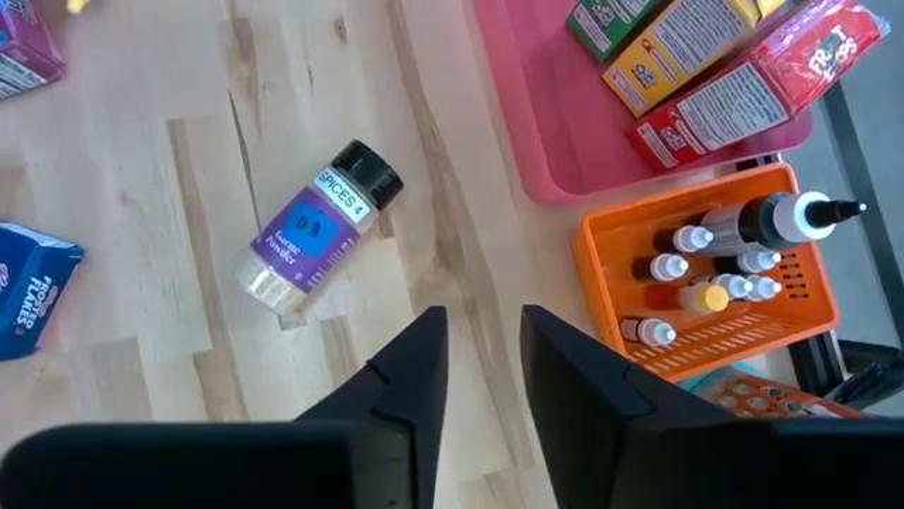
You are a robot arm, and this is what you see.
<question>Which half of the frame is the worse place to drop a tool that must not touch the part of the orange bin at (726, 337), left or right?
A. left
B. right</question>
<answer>B</answer>
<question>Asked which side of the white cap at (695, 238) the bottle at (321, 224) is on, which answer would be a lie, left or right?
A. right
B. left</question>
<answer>A</answer>
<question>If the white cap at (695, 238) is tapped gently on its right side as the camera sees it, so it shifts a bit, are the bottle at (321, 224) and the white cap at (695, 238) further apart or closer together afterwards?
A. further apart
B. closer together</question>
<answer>B</answer>
